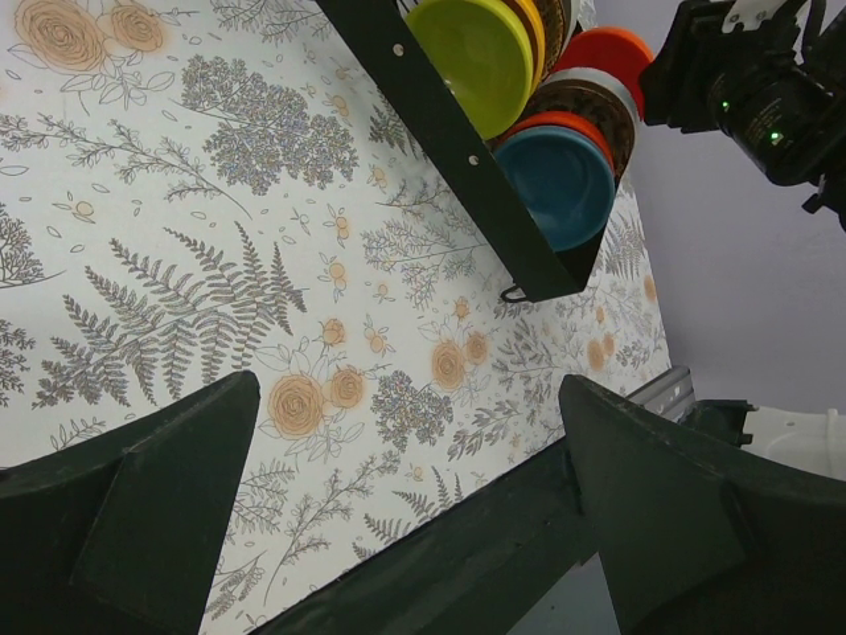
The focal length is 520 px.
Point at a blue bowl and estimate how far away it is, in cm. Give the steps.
Location: (557, 168)
Endpoints: (531, 128), (597, 232)
Apparent span = √((597 - 531)² + (232 - 128)²) = 123 px
Real span ≈ 10.9 cm
Distance from the camera = focal length · real span / apparent span = 520 · 10.9 / 123 = 46.1 cm
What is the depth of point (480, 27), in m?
0.370
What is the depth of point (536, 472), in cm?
49.5
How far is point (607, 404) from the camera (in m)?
0.117
